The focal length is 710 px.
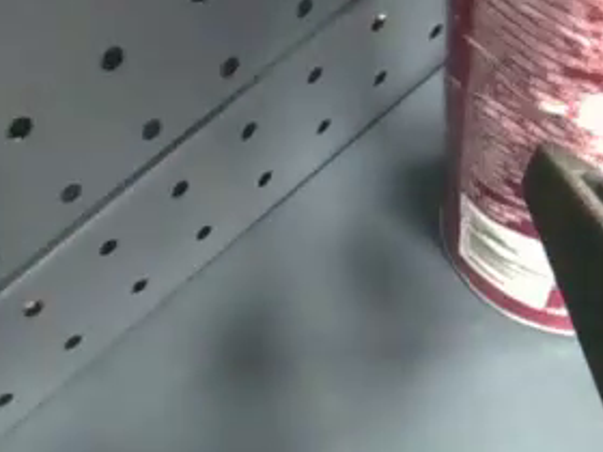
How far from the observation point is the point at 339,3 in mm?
185

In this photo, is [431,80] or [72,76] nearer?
[72,76]

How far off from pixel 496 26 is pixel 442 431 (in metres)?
0.099

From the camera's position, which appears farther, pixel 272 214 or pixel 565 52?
pixel 272 214

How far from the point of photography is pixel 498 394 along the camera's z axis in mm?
188

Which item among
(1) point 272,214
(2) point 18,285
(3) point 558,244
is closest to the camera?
(3) point 558,244

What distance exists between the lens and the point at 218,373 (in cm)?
19.5

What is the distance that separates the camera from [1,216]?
0.149 m

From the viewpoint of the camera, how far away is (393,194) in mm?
218

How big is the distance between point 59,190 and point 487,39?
3.80 inches

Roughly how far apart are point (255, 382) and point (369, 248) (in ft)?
0.166

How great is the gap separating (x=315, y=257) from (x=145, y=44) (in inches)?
3.40

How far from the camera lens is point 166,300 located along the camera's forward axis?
20.8cm

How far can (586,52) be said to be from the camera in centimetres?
12.9

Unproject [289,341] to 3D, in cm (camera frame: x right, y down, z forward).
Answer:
(-0.4, 3.2, 19.7)

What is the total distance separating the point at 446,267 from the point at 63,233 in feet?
0.348

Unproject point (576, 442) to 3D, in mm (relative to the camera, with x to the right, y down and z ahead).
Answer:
(64, 51, 180)

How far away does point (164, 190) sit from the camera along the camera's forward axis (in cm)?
18.2

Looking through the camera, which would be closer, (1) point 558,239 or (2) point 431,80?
(1) point 558,239

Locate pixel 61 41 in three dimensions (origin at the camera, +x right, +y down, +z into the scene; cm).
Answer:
(-4.7, -3.7, 13.3)

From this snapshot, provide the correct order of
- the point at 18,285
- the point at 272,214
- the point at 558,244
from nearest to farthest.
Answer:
the point at 558,244 → the point at 18,285 → the point at 272,214

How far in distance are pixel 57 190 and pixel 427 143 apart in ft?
0.393

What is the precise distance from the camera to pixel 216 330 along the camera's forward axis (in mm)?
201
